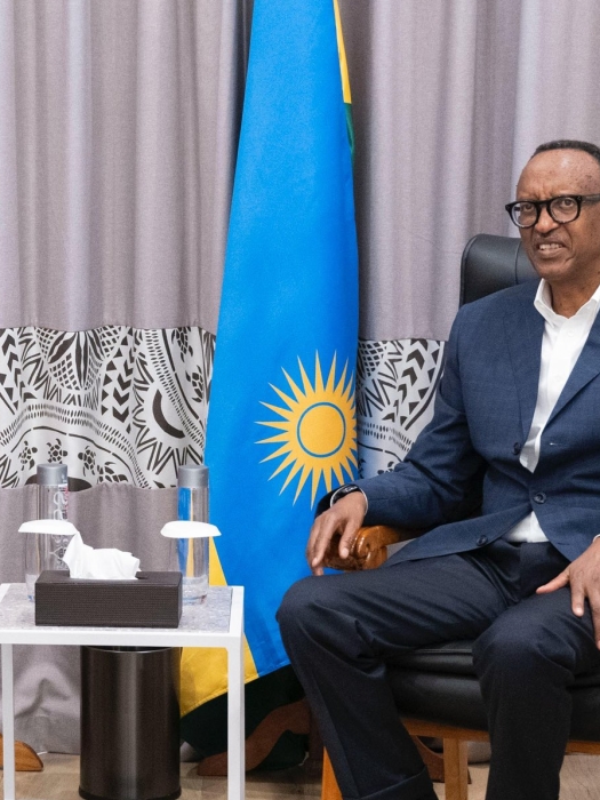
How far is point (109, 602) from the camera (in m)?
2.06
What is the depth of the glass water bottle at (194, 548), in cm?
224.4
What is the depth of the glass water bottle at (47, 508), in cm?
233.4
